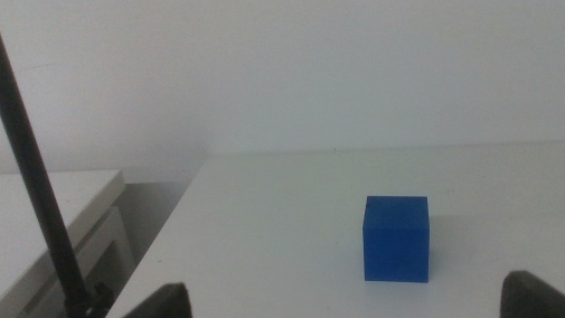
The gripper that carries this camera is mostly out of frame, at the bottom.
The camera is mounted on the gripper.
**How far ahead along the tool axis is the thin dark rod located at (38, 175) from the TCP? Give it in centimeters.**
29.1cm ahead.

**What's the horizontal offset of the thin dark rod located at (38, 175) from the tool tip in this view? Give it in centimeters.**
For the thin dark rod located at (38, 175): 24.5cm to the left.

